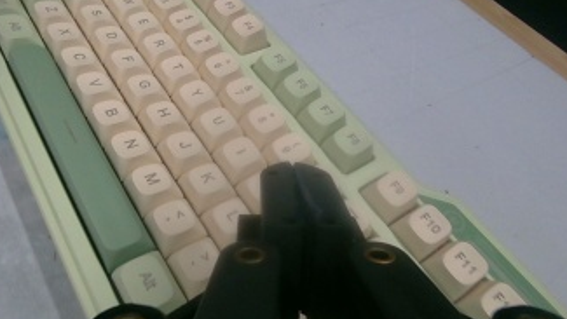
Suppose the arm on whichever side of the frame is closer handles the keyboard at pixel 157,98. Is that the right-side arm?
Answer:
no
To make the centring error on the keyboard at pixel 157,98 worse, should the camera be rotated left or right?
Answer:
right
